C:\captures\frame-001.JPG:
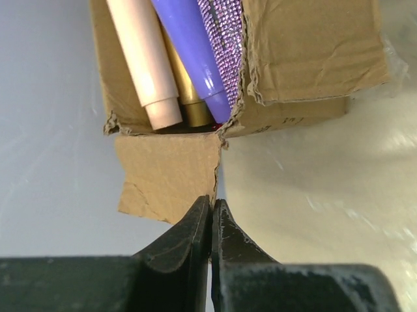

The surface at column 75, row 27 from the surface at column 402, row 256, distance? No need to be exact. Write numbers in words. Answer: thirteen inches
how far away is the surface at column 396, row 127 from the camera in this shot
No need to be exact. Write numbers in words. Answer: eight inches
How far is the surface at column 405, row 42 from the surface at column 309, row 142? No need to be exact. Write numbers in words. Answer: four inches
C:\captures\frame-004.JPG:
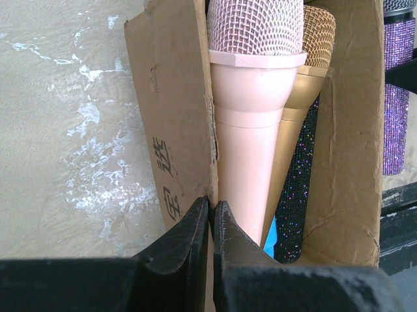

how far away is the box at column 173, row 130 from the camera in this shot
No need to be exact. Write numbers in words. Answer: six inches
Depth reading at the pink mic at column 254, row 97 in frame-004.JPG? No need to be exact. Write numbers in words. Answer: five inches
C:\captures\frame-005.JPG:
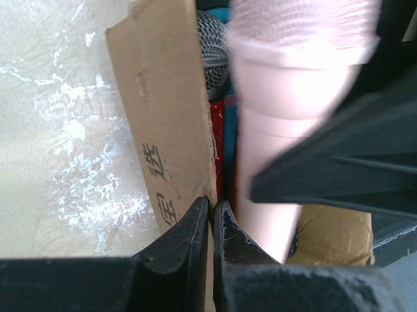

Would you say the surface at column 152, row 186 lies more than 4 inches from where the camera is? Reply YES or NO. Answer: YES
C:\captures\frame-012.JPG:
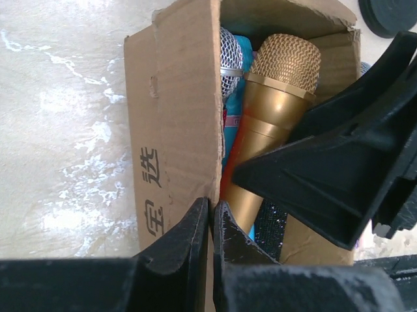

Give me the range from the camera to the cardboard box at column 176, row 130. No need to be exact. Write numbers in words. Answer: seven inches
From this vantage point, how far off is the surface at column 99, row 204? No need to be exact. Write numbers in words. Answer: eleven inches
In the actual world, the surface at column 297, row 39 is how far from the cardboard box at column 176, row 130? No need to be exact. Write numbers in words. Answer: four inches
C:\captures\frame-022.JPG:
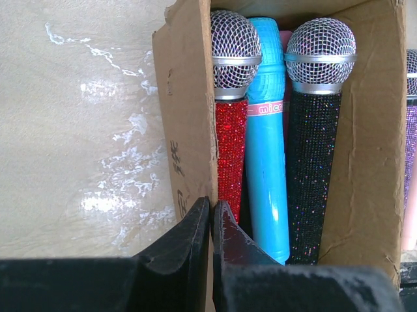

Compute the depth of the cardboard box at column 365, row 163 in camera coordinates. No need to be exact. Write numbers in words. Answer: nine inches
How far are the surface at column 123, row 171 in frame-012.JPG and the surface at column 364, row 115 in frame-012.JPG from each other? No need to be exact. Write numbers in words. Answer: nine inches
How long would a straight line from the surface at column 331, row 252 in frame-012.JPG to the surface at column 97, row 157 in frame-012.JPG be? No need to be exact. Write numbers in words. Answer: nine inches
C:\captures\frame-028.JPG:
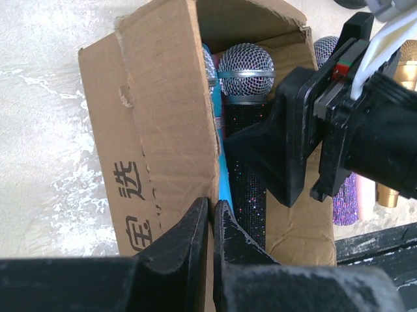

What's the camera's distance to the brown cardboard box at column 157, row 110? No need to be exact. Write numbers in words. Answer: six inches
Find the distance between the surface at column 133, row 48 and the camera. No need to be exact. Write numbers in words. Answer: six inches
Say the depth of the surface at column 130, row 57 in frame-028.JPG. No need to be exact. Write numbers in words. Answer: six inches
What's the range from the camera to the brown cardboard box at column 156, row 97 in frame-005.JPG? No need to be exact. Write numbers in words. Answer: seven inches
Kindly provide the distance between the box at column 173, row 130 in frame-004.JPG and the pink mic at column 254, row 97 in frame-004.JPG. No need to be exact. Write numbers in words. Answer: two inches
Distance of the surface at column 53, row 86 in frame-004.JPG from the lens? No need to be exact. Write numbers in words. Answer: ten inches
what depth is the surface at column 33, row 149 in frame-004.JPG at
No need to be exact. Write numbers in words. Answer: ten inches
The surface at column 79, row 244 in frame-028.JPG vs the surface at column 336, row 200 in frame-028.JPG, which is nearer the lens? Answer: the surface at column 79, row 244 in frame-028.JPG
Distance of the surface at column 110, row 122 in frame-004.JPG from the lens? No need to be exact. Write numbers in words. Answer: eleven inches
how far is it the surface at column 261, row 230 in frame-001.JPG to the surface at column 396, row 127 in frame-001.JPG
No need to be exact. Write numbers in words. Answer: six inches
